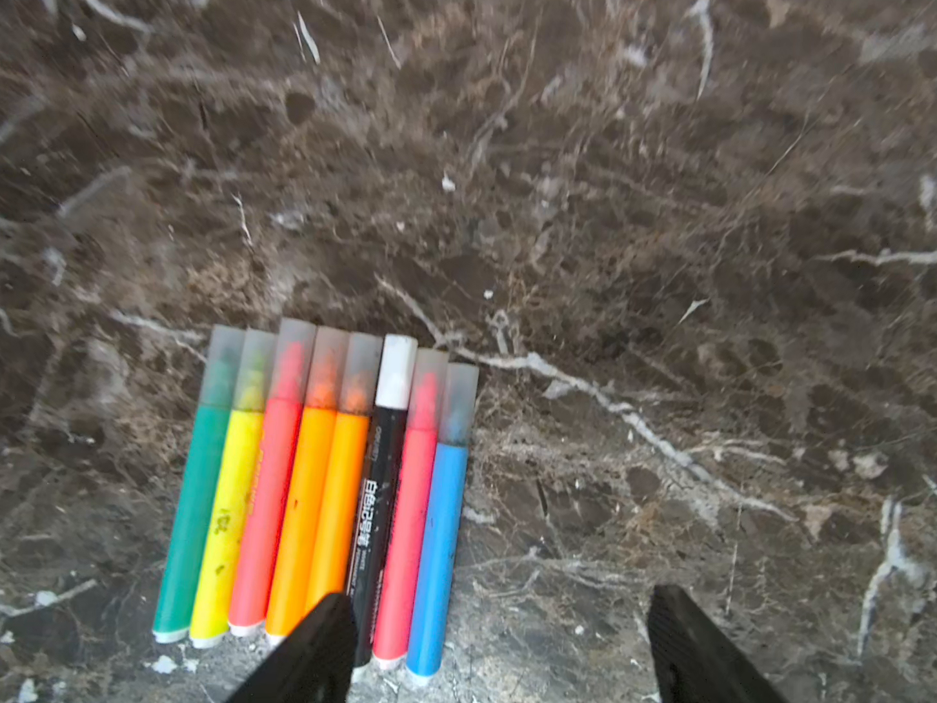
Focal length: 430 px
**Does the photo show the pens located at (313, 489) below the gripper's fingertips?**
no

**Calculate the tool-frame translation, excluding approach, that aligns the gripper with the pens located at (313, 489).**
left 8.8 centimetres / down 4.9 centimetres

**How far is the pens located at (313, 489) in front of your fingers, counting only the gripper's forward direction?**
about 9.2 centimetres

